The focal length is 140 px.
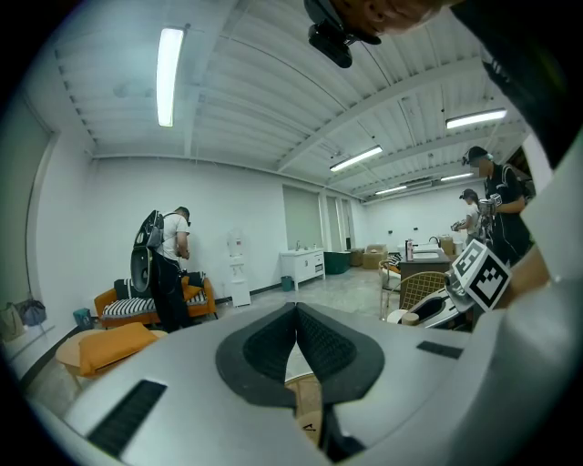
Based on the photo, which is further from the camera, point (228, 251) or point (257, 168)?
point (257, 168)

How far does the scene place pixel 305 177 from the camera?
365.1 cm

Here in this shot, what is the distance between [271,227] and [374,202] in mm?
4642

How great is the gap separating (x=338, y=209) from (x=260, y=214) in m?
3.088

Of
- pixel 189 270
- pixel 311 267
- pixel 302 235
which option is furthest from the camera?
pixel 302 235

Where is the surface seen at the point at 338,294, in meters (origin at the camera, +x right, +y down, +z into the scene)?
(0.784, 1.106, 2.381)

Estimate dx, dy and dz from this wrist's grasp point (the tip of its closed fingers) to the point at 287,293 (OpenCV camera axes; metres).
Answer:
(-0.178, 1.134, 2.546)

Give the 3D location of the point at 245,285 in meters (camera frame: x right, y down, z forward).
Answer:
(-0.864, 0.873, 2.222)

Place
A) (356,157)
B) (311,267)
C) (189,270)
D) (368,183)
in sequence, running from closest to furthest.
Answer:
1. (189,270)
2. (356,157)
3. (311,267)
4. (368,183)

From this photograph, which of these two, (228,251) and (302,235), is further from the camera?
(302,235)

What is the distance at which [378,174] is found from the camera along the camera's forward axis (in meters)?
3.900

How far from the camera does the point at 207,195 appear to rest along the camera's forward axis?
229.0 cm

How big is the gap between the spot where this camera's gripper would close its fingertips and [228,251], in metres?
2.477

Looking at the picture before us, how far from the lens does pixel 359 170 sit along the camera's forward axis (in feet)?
11.424

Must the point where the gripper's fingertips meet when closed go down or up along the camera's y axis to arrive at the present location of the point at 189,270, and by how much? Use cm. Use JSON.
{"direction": "down", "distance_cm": 57.0}

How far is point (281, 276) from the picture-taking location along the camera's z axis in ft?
10.292

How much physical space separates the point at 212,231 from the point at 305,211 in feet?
8.056

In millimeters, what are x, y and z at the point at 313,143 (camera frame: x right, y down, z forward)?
(314, -1601, 2154)

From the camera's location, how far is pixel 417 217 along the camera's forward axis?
14.615 feet

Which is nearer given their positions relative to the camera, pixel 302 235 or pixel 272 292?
pixel 272 292

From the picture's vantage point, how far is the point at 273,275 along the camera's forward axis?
3.018 meters

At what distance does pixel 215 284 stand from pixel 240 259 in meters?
0.710

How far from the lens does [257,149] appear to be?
2460 millimetres

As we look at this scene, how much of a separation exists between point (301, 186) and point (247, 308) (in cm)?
330.8

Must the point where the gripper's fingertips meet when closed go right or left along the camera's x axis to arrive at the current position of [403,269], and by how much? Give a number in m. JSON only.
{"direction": "right", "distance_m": 1.041}

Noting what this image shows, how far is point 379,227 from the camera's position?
5.395 m

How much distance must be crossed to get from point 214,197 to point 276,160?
160.0cm
